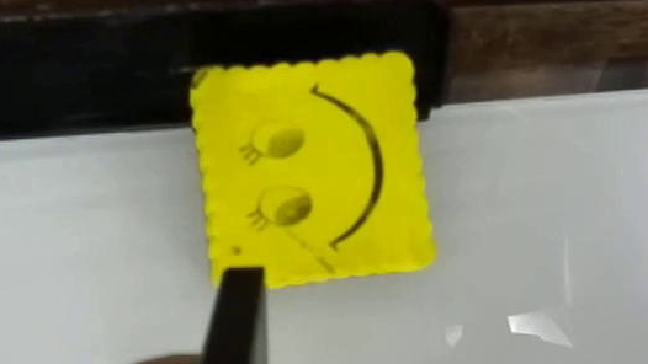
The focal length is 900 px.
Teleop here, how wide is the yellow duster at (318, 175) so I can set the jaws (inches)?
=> 2.0
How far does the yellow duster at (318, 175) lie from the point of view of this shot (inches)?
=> 8.0
